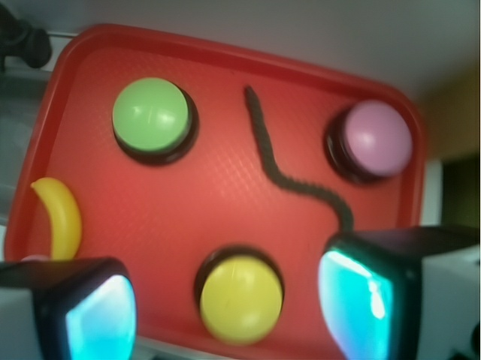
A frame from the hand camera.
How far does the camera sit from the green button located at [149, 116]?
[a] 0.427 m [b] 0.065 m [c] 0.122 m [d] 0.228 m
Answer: [d]
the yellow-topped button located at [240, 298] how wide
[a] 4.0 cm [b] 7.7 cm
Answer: [b]
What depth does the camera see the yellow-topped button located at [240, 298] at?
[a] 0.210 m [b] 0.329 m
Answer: [a]
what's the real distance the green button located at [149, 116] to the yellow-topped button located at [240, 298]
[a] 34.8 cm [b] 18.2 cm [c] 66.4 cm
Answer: [b]
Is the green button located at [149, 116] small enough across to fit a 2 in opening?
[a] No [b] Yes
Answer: [a]
